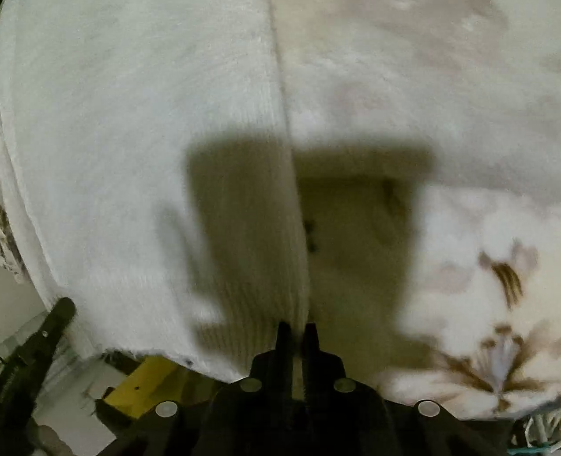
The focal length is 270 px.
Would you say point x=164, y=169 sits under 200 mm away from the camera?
yes
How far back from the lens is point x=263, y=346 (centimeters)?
12.8
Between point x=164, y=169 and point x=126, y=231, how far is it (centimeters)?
5.3
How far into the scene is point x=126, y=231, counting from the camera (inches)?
5.9
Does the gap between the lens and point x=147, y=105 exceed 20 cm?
no
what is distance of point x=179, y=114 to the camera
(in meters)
0.117
